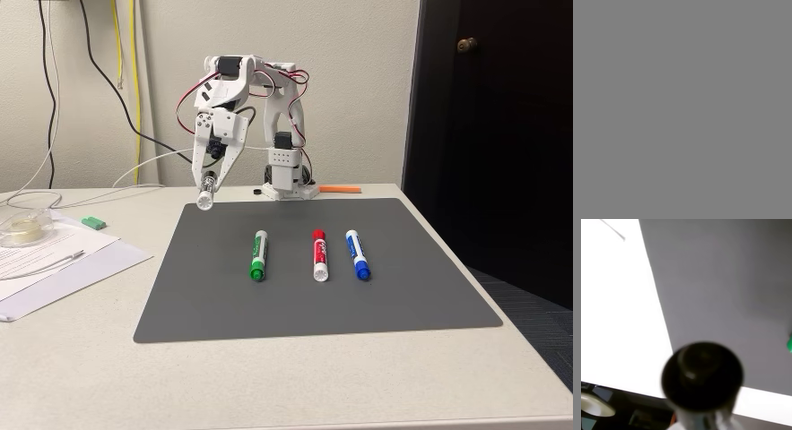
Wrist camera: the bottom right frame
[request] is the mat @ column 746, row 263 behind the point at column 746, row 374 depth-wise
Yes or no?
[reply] No
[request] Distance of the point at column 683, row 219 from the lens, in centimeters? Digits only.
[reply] 12.9
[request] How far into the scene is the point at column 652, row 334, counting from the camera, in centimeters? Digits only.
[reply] 23.3
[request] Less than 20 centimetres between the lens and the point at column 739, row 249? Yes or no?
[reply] Yes
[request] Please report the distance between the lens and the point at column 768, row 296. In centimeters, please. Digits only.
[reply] 14.9
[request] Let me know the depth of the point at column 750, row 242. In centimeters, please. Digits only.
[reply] 12.5
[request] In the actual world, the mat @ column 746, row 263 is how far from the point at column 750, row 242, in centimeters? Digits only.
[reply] 1.4
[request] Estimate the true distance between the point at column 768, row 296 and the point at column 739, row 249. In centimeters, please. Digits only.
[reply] 4.5
